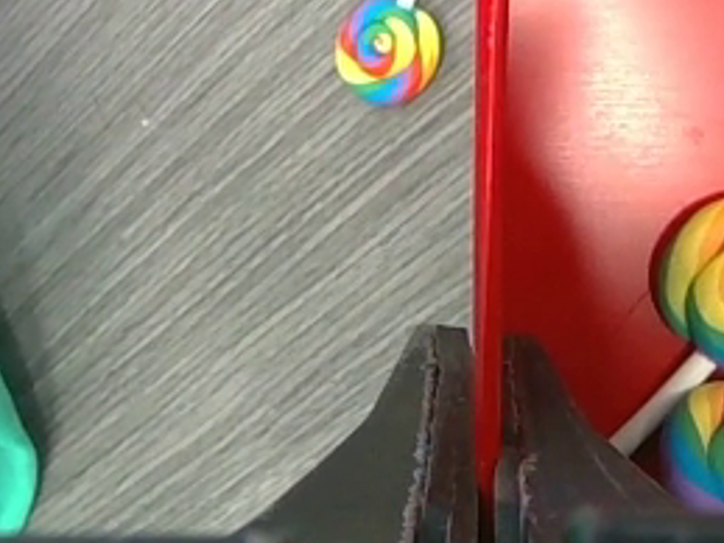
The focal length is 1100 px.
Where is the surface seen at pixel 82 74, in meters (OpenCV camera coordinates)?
(-0.077, -0.055, 0.314)

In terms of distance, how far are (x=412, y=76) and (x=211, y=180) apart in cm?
6.7

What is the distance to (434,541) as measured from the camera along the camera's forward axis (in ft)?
0.270

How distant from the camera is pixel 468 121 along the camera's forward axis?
250mm

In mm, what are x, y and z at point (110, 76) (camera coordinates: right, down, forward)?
(-68, -53, 308)

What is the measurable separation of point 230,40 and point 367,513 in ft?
0.711

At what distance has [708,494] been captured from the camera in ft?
0.501

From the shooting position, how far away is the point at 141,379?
30.5cm

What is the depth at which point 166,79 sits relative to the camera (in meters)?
0.297

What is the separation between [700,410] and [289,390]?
0.142m

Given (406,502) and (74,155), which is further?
(74,155)

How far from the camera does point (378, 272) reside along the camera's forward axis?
0.264 m

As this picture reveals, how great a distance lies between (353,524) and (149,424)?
0.751 feet

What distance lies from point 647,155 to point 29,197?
0.717 feet

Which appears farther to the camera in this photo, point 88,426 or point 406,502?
point 88,426

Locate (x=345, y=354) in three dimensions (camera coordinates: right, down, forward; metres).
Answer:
(-0.003, 0.020, 0.270)

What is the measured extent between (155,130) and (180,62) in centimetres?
1.9

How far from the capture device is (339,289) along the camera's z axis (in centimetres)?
27.0

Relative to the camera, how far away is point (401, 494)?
0.090m

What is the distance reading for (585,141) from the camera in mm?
155
